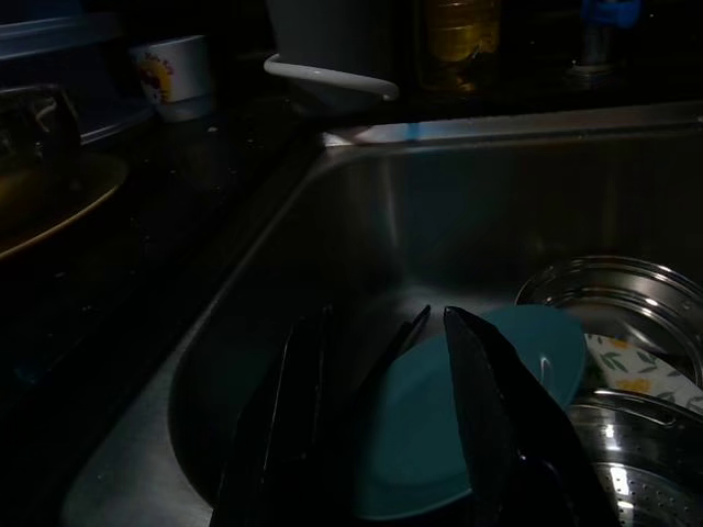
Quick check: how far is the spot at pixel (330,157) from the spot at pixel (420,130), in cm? 9.2 cm
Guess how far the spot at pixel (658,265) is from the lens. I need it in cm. 41.3 cm
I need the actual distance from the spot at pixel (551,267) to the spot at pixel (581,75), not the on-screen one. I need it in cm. 18.5 cm
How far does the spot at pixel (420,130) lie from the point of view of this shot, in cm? 43.1 cm
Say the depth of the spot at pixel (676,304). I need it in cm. 39.7 cm
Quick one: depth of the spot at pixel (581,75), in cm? 41.6 cm
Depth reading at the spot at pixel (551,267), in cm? 44.2 cm
